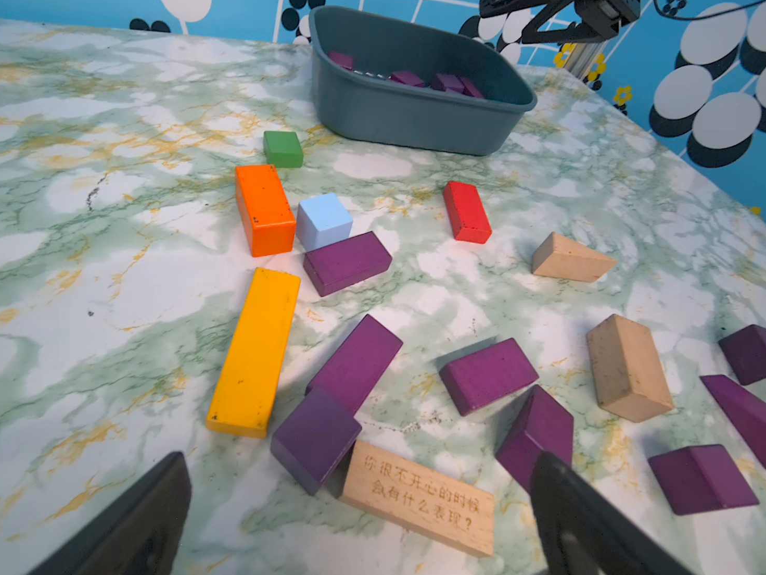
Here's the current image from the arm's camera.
forward reach from fingertips to the light blue cube seen at (323, 217) (cm) = 17.4
Euclidean distance to the orange block seen at (265, 209) from fingertips (cm) = 17.9
closer_to_gripper the purple brick seen at (698, 476) or the purple cube seen at (494, 372) = purple cube
